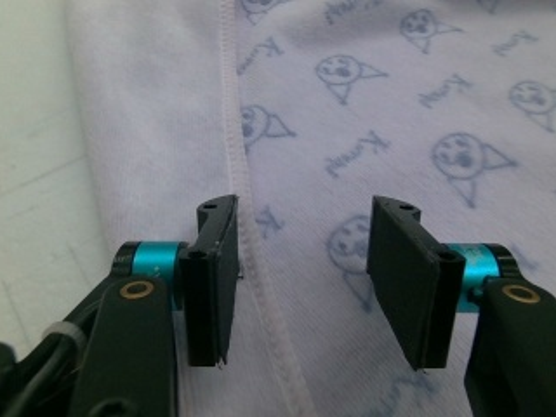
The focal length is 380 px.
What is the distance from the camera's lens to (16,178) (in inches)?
4.96

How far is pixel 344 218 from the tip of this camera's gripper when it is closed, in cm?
2.0

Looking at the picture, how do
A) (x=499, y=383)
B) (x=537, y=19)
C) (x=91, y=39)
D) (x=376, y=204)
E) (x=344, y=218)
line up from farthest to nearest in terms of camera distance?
(x=537, y=19) → (x=91, y=39) → (x=344, y=218) → (x=376, y=204) → (x=499, y=383)

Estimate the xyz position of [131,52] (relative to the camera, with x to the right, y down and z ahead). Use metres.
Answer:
(-0.061, -0.065, 0.155)

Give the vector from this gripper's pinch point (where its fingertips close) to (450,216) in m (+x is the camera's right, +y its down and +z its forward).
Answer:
(0.052, -0.005, 0.015)

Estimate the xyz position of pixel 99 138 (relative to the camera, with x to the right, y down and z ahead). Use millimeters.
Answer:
(-64, -25, 133)

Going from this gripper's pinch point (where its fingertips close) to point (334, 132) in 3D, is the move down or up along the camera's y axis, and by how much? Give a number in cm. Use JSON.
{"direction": "up", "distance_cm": 3.6}

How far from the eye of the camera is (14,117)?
0.459 feet

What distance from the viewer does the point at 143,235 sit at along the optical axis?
0.322 ft

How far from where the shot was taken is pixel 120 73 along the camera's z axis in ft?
0.487

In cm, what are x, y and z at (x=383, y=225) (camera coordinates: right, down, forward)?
(2.5, 0.4, 9.0)

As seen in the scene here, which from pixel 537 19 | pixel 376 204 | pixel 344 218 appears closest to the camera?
pixel 376 204

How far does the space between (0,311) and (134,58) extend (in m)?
0.106

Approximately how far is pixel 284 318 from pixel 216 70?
0.104 meters

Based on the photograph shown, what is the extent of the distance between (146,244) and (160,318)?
2.5 cm

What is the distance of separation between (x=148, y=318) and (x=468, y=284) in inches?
2.38

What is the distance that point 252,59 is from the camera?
165 millimetres

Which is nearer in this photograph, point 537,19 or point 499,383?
point 499,383

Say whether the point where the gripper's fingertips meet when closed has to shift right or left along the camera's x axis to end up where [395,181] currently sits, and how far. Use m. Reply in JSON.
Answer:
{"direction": "right", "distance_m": 0.035}

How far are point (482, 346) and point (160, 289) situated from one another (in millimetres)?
59

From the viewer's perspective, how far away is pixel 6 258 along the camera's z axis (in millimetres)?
111

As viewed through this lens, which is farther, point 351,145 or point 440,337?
point 351,145

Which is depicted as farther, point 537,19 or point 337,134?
point 537,19

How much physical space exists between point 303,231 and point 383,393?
2.00 inches

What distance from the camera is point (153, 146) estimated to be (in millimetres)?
126

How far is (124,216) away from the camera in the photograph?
10.5cm

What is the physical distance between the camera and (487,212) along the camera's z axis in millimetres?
130
